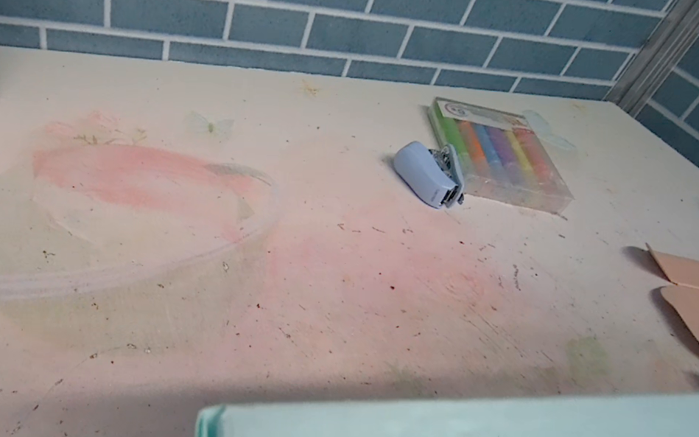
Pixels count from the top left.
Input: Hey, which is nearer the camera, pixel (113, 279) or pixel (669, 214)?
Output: pixel (113, 279)
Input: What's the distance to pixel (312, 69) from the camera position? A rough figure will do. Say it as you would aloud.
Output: sixty-five centimetres
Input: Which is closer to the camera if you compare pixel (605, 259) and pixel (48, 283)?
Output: pixel (48, 283)
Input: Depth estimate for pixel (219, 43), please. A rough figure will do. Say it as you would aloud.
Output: fifty-seven centimetres
